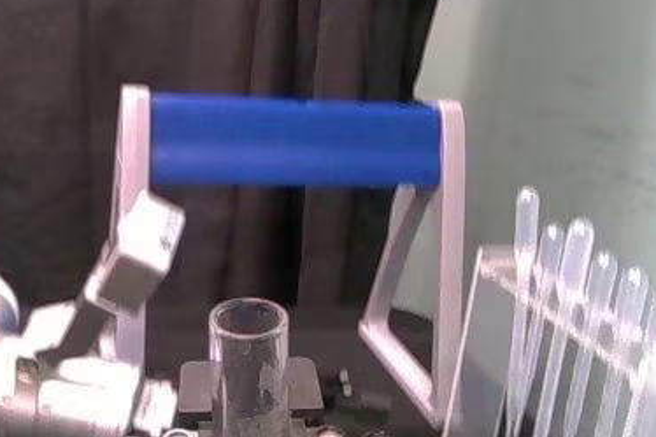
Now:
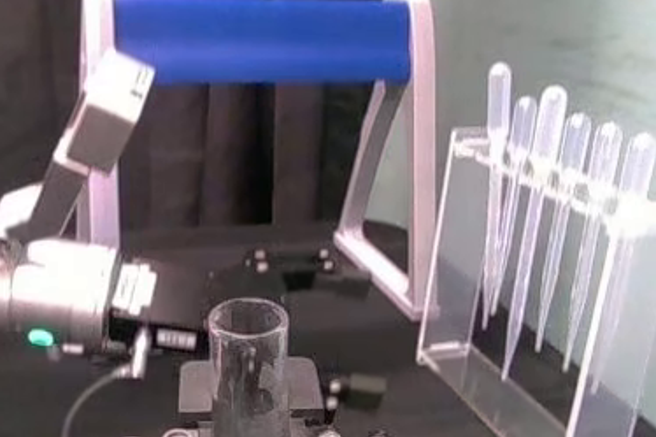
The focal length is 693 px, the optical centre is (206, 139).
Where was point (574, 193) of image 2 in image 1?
[598, 337]
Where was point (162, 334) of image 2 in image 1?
out of view
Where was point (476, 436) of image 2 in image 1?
out of view
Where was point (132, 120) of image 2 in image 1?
[161, 269]
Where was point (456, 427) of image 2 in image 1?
out of view
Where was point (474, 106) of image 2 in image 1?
[508, 187]
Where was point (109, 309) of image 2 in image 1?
[130, 430]
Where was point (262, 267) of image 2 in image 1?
hidden
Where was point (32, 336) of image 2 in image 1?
out of view
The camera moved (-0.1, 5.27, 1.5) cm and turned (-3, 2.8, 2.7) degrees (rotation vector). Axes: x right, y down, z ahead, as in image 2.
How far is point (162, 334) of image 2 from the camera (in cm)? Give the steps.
In image 1: out of view, so can't triangulate
Depth by eye ≈ 38.2 cm
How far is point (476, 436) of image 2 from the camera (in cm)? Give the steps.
In image 1: out of view, so can't triangulate
Depth by eye ≈ 47.7 cm
